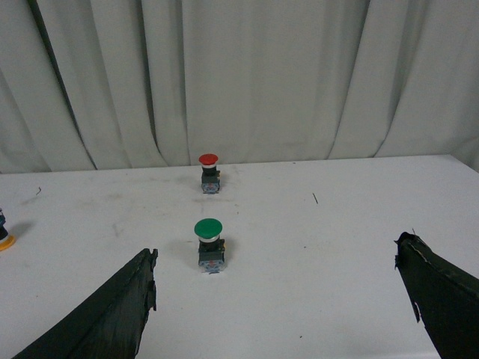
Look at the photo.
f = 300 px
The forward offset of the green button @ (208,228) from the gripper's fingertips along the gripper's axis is 250 millimetres.
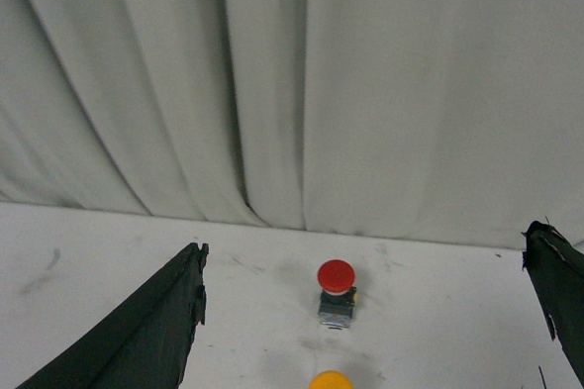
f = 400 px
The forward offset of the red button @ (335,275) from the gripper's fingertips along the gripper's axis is 202 millimetres.
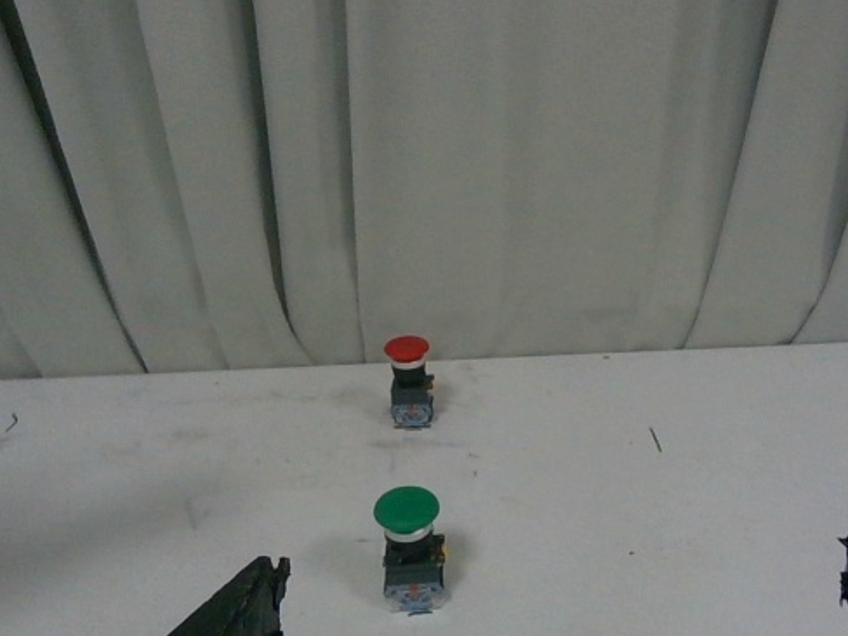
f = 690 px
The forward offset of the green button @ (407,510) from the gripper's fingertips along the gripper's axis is 249 millimetres.
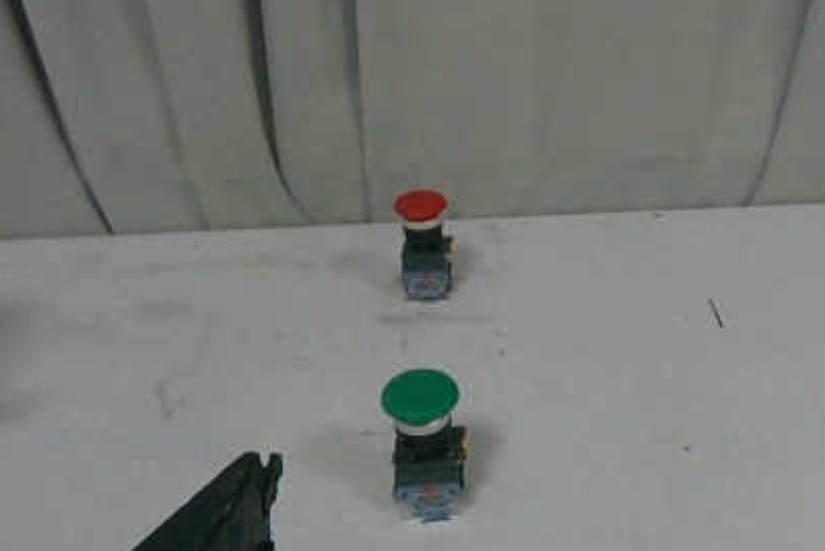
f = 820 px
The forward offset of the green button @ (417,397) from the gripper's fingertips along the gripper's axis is 249 millimetres.
